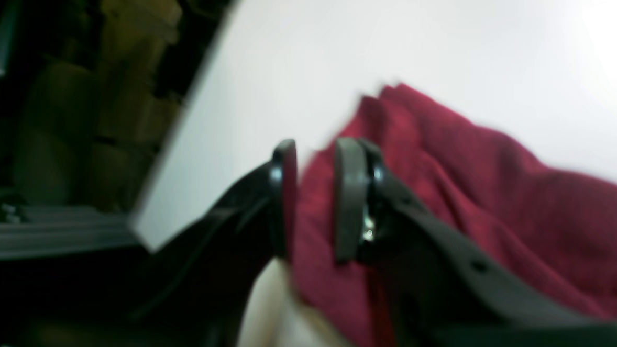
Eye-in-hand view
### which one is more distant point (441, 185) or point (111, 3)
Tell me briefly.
Point (111, 3) is the more distant one.

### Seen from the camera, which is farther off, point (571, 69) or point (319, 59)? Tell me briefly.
That's point (319, 59).

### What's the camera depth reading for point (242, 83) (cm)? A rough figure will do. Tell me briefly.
Around 25 cm.

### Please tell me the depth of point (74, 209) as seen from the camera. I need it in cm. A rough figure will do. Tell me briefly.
48 cm.

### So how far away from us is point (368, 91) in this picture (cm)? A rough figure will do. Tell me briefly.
Roughly 19 cm.

